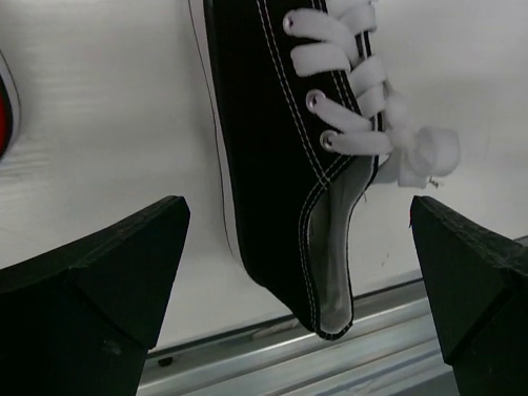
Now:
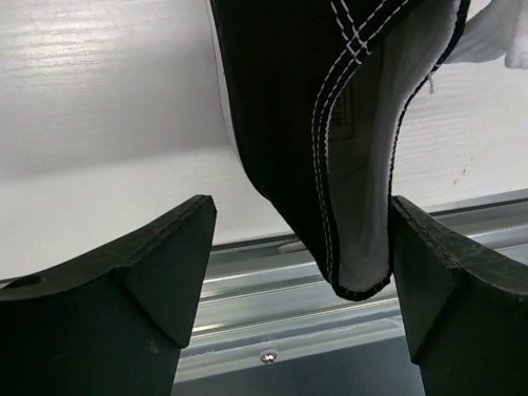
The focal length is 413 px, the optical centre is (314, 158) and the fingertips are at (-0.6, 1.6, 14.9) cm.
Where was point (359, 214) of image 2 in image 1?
[324, 286]
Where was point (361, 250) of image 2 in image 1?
[329, 308]
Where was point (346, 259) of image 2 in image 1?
[322, 314]
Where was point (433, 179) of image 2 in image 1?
[368, 262]
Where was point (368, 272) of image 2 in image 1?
[338, 320]
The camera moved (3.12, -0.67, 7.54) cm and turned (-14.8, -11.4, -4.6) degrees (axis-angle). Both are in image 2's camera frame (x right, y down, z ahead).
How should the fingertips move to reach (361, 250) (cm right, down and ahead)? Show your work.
Match in image 1: (329, 308)
Lens distortion: small
Without the rotation = (329, 308) rotated by (14.8, 11.4, 4.6) degrees = (402, 201)
Parallax in y = 201 - 250 = -49 px
Pixels from centre = 201 - 158 = 43 px
Depth = (focal length * move down - pixels from centre * move ahead) / parallax = (413 * (-0.67) - 43 * 7.54) / (-49) = (-276.71 - 324.22) / (-49) = -600.93 / (-49) = 12.3 cm
Right of the camera = (x - centre x) * depth / focal length = (361 - 314) * 12.3 / 413 = 1.4 cm
Down from the camera = (y - centre y) * depth / focal length = (250 - 158) * 12.3 / 413 = 2.7 cm
From the fingertips = (right, down, depth) - fingertips = (1.4, 2.7, 12.3) - (-0.6, 1.6, 14.9) = (2.0, 1.1, -2.6) cm
Between the fingers? maybe
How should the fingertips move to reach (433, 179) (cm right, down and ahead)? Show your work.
Match in image 1: (368, 262)
Lens distortion: small, but the point shifts too little to triangulate reliably
Depth by eye ~ 21.8 cm
Right of the camera = (x - centre x) * depth / focal length = (433 - 314) * 21.8 / 413 = 6.3 cm
Down from the camera = (y - centre y) * depth / focal length = (179 - 158) * 21.8 / 413 = 1.1 cm
From the fingertips = (right, down, depth) - fingertips = (6.3, 1.1, 21.8) - (-0.6, 1.6, 14.9) = (6.9, -0.5, 6.9) cm
Between the fingers? no
